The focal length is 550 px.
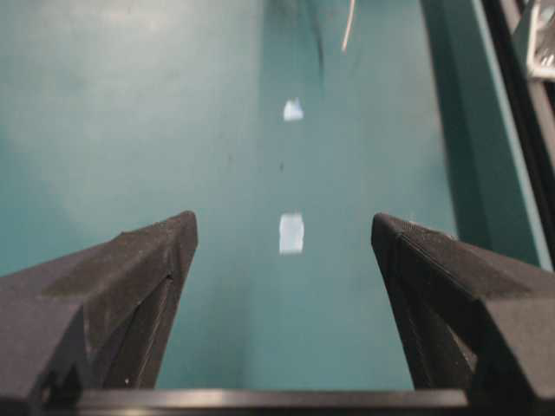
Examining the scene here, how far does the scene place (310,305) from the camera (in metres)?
0.22

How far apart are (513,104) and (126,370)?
0.708 feet

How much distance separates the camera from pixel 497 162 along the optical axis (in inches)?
10.30

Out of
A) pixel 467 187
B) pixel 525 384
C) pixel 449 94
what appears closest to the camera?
pixel 525 384

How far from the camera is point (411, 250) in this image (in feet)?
0.41

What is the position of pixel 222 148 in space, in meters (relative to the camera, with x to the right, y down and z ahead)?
(-0.022, -0.026, 0.261)

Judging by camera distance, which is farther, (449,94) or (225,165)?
(449,94)

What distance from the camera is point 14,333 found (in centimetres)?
8.1

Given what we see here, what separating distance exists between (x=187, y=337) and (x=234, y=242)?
45mm

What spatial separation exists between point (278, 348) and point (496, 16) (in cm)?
20.4

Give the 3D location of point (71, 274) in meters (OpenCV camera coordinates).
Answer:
(-0.037, 0.013, 0.104)

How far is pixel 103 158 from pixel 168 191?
0.04 meters

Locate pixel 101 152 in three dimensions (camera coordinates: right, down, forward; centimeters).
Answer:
(-7.8, -2.4, 25.7)

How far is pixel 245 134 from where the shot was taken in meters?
0.27

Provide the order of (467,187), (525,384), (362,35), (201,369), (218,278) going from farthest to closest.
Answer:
1. (362,35)
2. (467,187)
3. (218,278)
4. (201,369)
5. (525,384)

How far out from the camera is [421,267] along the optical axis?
11.9 centimetres

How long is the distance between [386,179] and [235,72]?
0.326 feet

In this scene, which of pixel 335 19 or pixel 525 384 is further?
pixel 335 19

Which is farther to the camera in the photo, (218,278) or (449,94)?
(449,94)

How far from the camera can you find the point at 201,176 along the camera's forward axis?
251 millimetres

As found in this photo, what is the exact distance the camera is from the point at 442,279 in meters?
0.11

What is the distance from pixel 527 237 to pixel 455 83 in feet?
0.32

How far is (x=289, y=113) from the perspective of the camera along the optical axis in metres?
0.28
